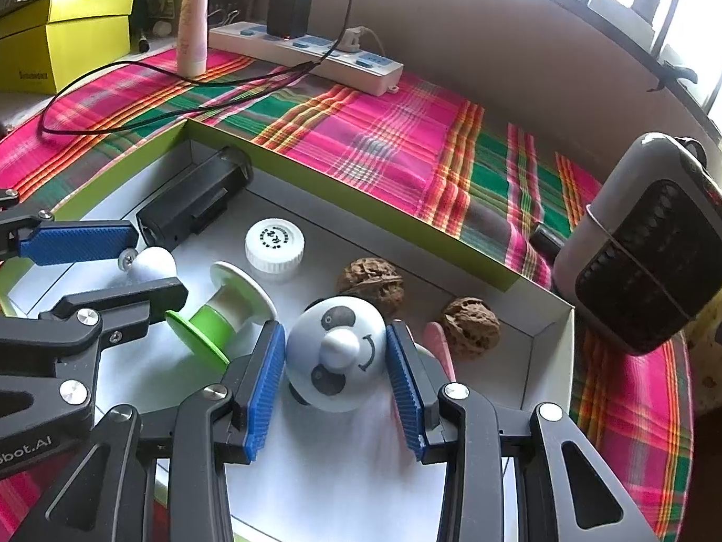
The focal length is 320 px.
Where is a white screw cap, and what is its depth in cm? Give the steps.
Location: (274, 244)
Edge pixels: (274, 218), (274, 280)
Size in pixels = 280 − 218 = 62 px
Real size ≈ 2.9 cm
Distance = focal length × real size / size in pixels = 320 × 2.9 / 62 = 15.0 cm
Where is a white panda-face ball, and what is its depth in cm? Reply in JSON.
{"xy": [336, 359], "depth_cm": 10.1}
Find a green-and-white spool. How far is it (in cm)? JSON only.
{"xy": [218, 312], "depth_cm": 11.2}
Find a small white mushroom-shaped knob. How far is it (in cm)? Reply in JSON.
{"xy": [153, 263], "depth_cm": 11.9}
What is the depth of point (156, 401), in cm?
10.5
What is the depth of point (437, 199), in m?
0.208
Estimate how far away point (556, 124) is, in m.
0.369
